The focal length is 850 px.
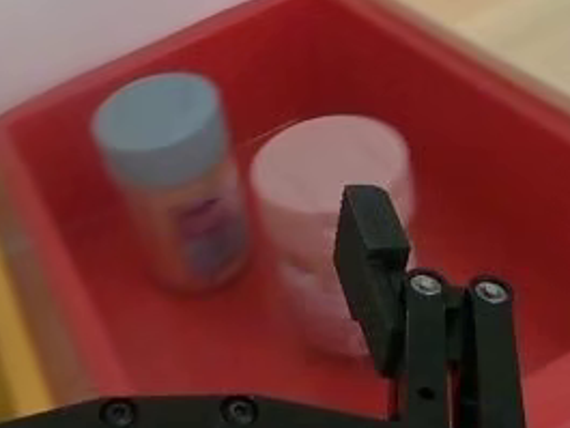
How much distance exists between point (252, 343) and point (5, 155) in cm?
12.6

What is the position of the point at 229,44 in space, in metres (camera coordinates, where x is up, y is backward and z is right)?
(0.079, -0.390, -0.026)

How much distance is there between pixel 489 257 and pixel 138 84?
153 millimetres

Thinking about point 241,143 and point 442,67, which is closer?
point 442,67

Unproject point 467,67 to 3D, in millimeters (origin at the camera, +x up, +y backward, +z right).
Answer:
(57, -337, 69)

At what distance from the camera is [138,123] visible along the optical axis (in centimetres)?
31.9

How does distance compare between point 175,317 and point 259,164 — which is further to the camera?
point 175,317

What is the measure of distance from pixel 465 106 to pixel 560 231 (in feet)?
0.191

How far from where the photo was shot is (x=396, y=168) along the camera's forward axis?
274 millimetres

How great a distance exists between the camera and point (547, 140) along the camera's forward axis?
1.003 feet

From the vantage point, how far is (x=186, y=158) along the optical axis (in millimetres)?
312

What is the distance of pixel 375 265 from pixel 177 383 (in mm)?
183

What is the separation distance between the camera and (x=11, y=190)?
32.4 centimetres

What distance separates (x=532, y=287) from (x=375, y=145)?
0.309ft

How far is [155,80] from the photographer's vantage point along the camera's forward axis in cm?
33.6

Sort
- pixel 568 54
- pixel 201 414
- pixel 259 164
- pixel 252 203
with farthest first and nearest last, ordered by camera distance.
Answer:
pixel 568 54 → pixel 252 203 → pixel 259 164 → pixel 201 414

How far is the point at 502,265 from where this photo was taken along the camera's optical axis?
1.139 feet

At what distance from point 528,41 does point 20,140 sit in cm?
27.2

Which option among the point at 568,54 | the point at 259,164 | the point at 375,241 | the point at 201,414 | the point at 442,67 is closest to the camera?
the point at 201,414

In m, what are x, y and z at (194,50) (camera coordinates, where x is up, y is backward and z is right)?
(0.075, -0.382, -0.041)

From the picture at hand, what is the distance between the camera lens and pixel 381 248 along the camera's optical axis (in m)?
0.166

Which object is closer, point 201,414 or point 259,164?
point 201,414

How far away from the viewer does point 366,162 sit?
0.279 metres
